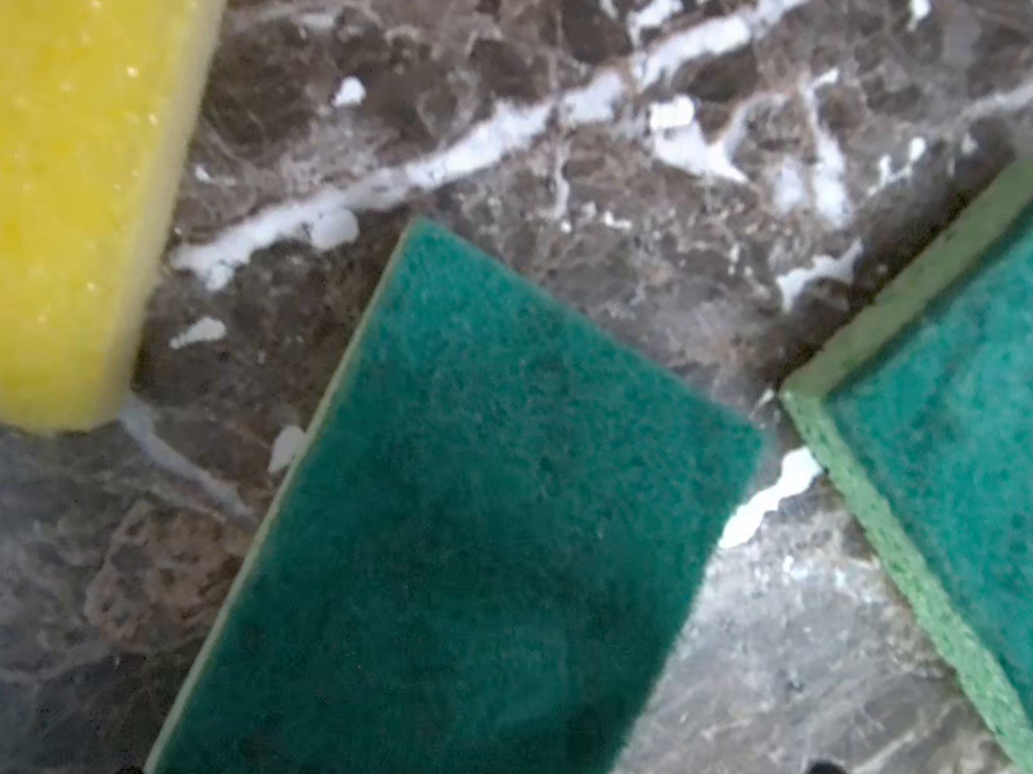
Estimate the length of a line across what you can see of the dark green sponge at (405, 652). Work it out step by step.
Actual span ≈ 6.9 cm
Edge pixels: (241, 573), (617, 756)
Apparent span = √((617 − 241)² + (756 − 573)²) = 418 px
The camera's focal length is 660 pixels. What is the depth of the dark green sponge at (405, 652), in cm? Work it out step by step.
Depth = focal length × actual span ÷ apparent span = 660 × 6.9 ÷ 418 = 10.9 cm
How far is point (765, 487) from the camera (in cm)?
13.4
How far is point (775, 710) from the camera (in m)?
0.143
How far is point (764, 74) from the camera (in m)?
0.122
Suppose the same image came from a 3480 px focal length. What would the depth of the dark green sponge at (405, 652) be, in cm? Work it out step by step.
Depth = focal length × actual span ÷ apparent span = 3480 × 6.9 ÷ 418 = 57.4 cm
